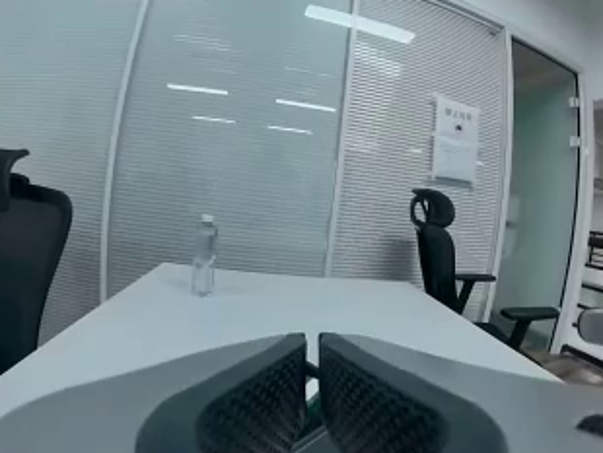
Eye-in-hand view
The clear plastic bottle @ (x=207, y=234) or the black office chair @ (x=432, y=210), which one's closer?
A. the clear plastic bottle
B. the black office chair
A
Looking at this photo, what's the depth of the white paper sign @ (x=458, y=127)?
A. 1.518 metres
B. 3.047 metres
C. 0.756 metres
A
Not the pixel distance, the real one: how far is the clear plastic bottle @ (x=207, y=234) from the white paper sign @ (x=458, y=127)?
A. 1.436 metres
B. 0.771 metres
A
